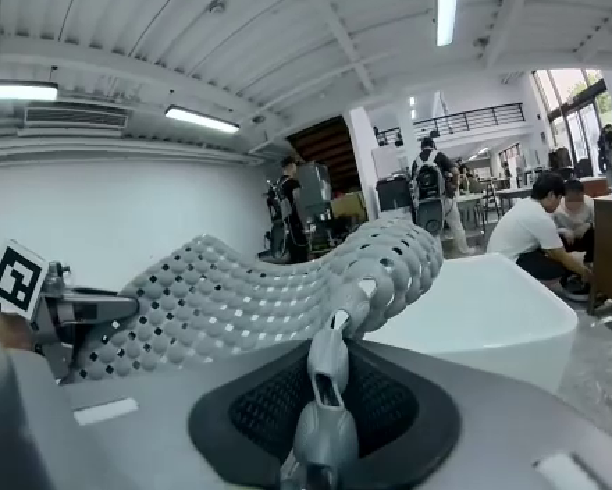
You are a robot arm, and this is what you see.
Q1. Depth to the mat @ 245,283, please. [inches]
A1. Approx. 14.0 in.

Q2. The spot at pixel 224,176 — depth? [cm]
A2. Approx. 413.7 cm.

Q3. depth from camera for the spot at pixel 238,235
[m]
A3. Approx. 4.325 m.

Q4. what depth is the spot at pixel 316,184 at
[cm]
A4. Approx. 375.2 cm.

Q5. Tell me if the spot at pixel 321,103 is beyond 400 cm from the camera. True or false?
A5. False.

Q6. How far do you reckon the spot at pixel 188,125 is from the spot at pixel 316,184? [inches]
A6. Approx. 93.4 in.

